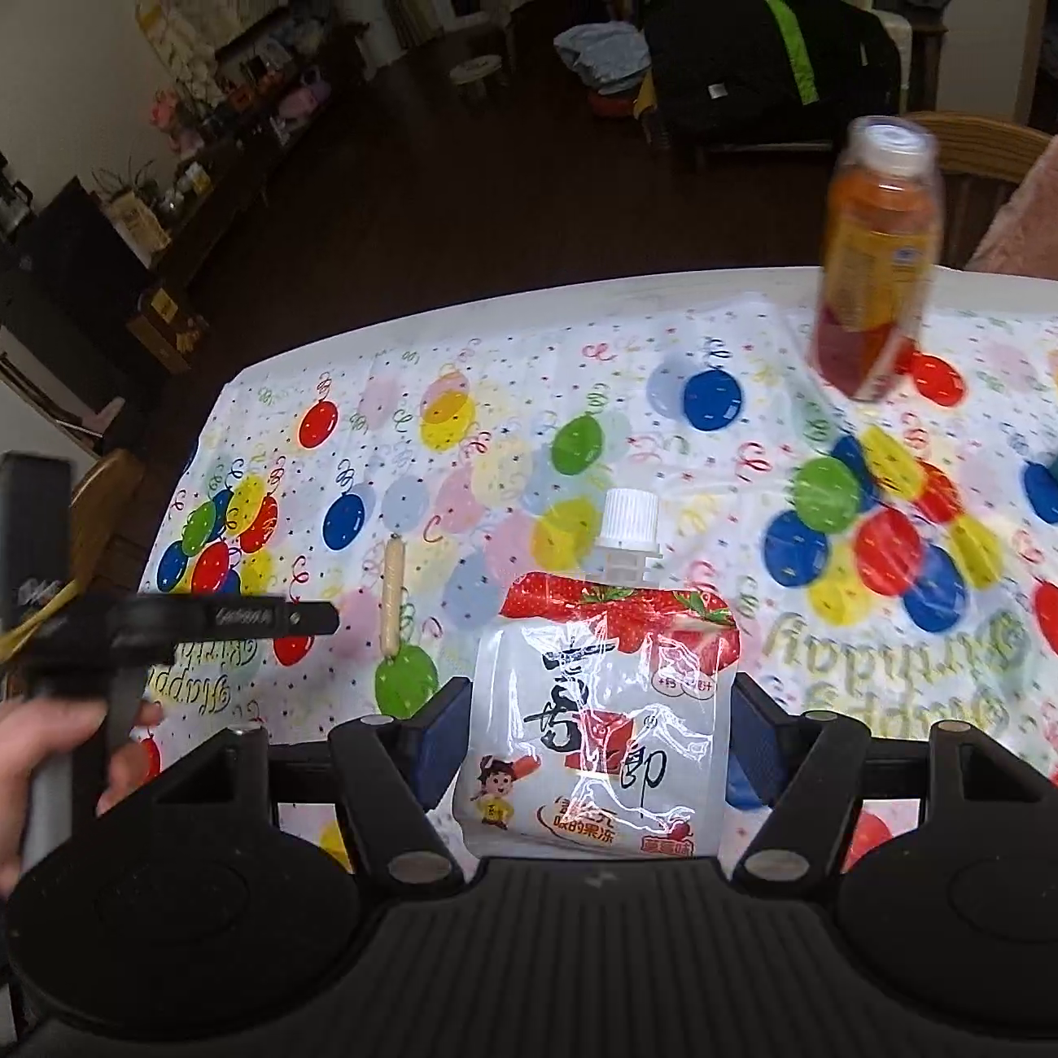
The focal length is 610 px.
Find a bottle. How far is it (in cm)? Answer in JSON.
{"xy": [879, 261], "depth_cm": 27.6}
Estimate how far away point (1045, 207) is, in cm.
50.8
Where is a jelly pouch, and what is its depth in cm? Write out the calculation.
Pixel: (606, 709)
Edges: (474, 709), (725, 736)
Span in the image = sqrt((725 - 474)^2 + (736 - 709)^2) = 252 px
Actual span: about 5.6 cm
Distance from the camera = focal length * actual span / span in the image = 610 * 5.6 / 252 = 13.6 cm
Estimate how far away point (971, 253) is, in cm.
63.9
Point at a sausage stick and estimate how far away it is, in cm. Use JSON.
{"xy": [392, 599], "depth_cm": 38.4}
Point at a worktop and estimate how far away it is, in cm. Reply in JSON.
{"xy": [525, 326], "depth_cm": 46.8}
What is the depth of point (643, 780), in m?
0.122
